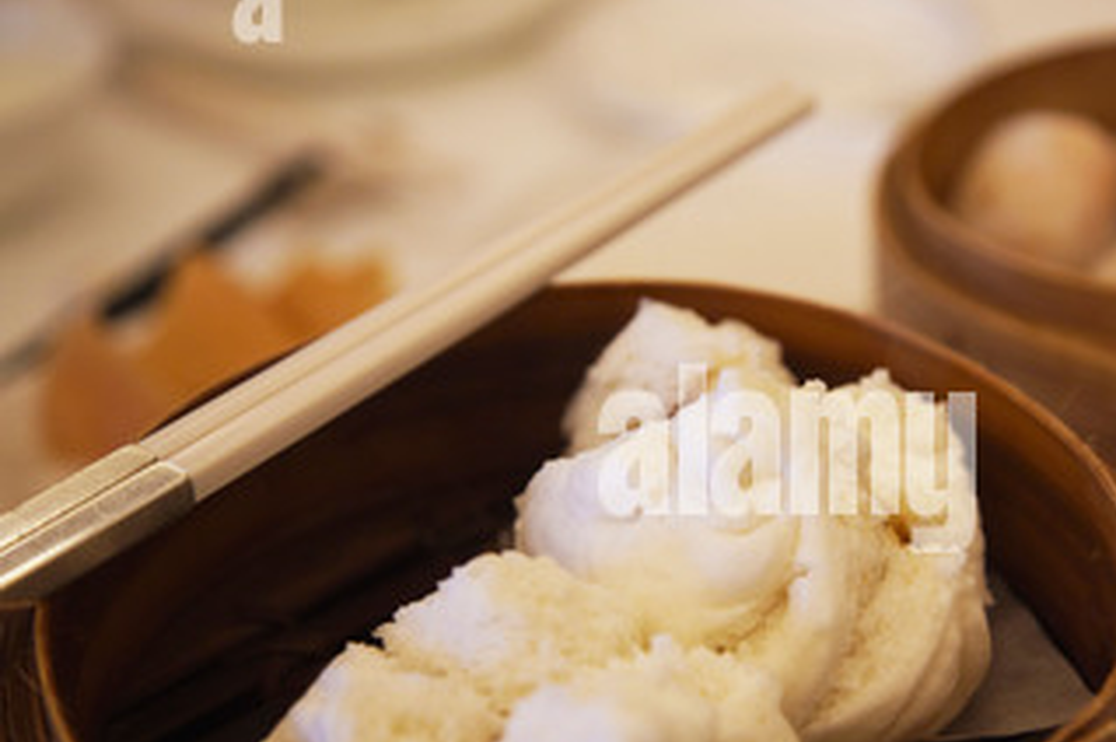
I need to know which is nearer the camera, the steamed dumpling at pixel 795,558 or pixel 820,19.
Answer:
the steamed dumpling at pixel 795,558
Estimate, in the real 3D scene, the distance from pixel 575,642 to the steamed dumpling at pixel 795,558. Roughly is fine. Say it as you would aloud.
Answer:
four centimetres
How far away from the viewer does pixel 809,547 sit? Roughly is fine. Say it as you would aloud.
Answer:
forty-one centimetres
